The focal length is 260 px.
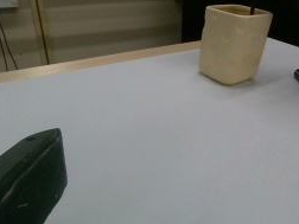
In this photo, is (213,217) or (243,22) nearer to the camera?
(213,217)

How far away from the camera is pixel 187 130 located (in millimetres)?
303

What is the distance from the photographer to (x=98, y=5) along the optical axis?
5.088 feet

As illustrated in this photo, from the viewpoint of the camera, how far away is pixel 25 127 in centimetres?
29.8

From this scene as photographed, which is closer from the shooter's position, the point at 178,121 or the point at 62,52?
the point at 178,121

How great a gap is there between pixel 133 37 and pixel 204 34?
4.713 feet

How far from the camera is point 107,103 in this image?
13.79 inches

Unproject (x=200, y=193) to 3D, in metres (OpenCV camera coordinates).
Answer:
(0.044, 0.072, 0.221)

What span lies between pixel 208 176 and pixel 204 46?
245 millimetres

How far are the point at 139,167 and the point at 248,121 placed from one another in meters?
0.16

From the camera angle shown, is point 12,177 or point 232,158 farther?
point 232,158

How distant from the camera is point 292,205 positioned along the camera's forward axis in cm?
21.3

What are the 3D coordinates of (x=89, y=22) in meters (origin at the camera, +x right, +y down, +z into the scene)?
(-0.353, -0.527, 1.562)

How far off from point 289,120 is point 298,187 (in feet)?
0.42

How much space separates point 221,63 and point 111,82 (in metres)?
0.17

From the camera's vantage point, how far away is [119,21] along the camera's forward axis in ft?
5.49

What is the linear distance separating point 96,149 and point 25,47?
134.5 cm

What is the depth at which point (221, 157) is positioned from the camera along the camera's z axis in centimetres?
26.4

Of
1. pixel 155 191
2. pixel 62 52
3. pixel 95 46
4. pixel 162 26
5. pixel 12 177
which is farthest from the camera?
pixel 162 26

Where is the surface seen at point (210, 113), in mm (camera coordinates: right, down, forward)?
(82, 2, 340)

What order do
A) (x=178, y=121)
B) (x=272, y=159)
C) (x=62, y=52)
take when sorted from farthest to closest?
(x=62, y=52) > (x=178, y=121) > (x=272, y=159)

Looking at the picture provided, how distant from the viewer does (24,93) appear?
14.43 inches

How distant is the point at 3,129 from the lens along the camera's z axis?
0.957 feet
